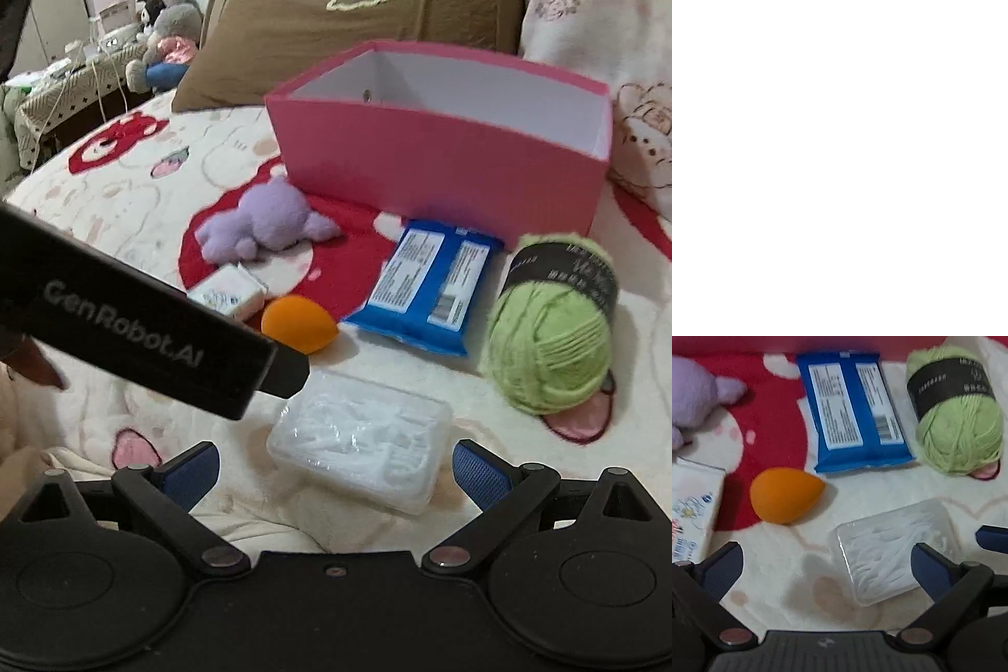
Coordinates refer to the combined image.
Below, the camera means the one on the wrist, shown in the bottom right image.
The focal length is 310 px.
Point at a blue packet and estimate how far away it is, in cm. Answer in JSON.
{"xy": [853, 408], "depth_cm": 25.4}
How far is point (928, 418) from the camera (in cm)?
24.1
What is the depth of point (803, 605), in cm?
20.2
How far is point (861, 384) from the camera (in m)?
0.266
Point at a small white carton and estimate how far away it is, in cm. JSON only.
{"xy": [686, 519], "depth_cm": 19.4}
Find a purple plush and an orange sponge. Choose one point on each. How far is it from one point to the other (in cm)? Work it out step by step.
Purple plush: pixel (672, 409), depth ≈ 20.8 cm
Orange sponge: pixel (785, 495), depth ≈ 20.8 cm
Gap across the image ≈ 10.7 cm
Depth gap = 20.8 − 20.8 = 0.0 cm
Distance = √(gap across the image² + depth gap²) = √(10.7² + 0.0²) = 10.7 cm
